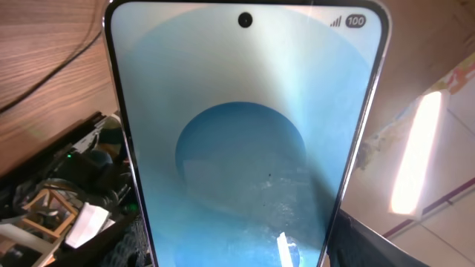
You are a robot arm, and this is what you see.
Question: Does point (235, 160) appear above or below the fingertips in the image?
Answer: above

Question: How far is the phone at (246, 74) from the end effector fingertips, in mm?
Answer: 58

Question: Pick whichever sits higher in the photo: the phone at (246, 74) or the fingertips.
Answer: the phone at (246, 74)

